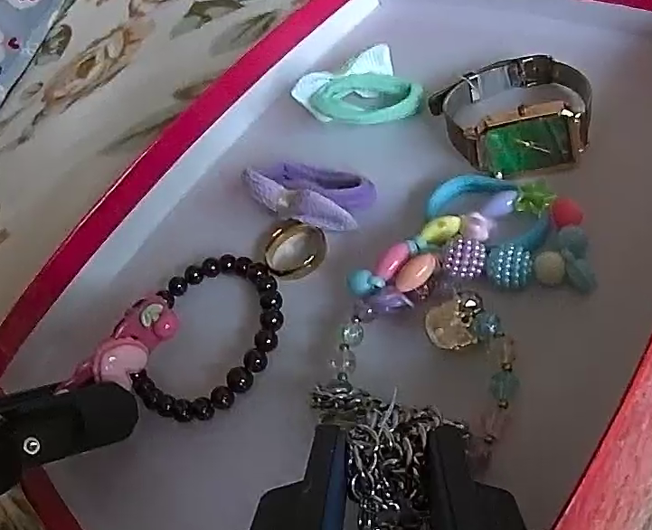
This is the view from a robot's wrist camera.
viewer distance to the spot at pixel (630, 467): 10.0 cm.
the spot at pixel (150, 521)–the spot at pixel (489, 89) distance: 18.9 cm.
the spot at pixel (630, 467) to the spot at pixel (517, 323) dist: 4.9 cm.
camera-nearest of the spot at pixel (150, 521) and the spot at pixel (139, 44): The spot at pixel (150, 521).
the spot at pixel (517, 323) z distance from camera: 13.7 cm.
